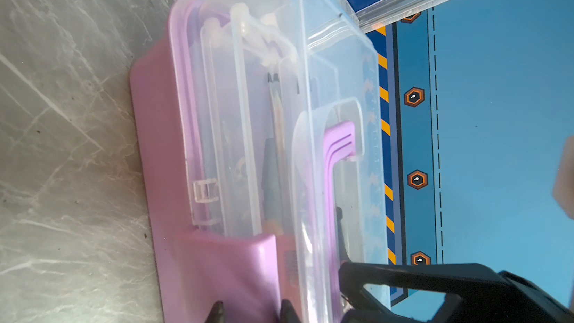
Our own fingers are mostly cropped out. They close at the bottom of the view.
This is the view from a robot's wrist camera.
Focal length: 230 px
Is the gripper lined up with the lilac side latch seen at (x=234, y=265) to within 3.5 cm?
yes
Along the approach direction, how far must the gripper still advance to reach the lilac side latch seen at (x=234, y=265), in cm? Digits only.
1
